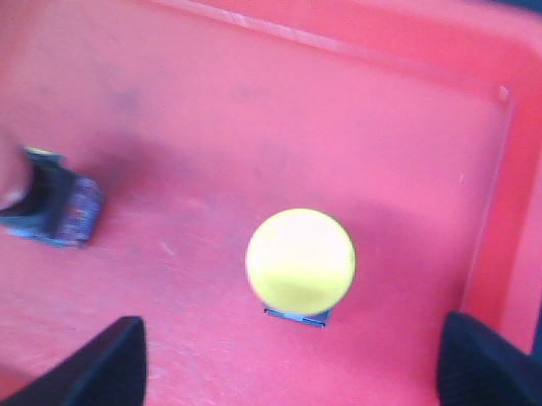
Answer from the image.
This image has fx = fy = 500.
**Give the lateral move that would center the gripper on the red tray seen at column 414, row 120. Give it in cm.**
6.8cm right

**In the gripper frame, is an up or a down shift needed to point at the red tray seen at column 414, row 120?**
up

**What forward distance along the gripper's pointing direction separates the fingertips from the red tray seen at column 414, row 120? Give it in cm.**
approximately 17.5cm

